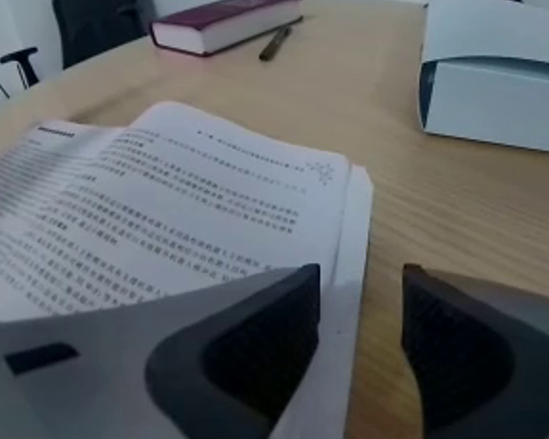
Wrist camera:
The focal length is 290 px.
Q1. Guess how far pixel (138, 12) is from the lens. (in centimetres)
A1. It's roughly 98.4 cm from the lens.

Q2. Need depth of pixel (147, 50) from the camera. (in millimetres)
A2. Estimated at 431 mm.

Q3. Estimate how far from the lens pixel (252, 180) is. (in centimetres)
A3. The camera is 18.5 cm from pixel (252, 180).

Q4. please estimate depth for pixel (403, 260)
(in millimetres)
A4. About 137 mm from the camera.

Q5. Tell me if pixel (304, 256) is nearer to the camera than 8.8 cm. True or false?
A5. false

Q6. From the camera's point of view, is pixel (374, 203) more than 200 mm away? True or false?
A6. false

